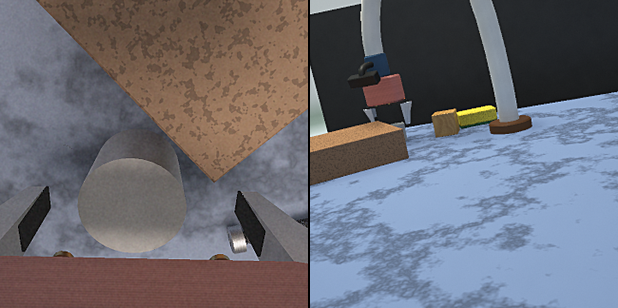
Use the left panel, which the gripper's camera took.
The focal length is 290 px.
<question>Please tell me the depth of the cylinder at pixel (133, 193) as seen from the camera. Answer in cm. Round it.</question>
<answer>11 centimeters</answer>
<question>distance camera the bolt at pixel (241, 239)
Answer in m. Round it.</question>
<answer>0.16 meters</answer>
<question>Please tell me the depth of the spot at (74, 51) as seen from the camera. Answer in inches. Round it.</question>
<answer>5 inches</answer>
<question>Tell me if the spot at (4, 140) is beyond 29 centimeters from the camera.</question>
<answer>no</answer>
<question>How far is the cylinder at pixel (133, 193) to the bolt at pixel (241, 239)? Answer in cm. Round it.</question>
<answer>7 centimeters</answer>
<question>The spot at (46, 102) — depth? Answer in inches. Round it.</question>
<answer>6 inches</answer>
